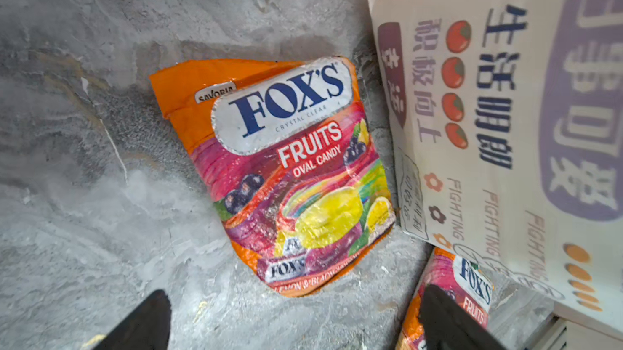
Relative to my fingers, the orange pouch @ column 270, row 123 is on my left.
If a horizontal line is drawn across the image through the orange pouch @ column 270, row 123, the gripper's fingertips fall below it.
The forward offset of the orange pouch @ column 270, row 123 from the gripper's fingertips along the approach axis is 8 cm.
